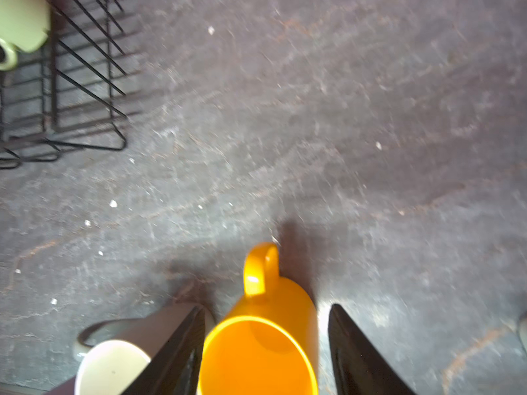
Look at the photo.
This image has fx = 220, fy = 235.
- Would the centre of the photo get closer to the rack at (x=62, y=93) if the rack at (x=62, y=93) were nudged slightly rightward?
= yes
- Once the photo is flipped top to bottom, which side of the frame holds the mug at (x=15, y=21), right or left?
= left
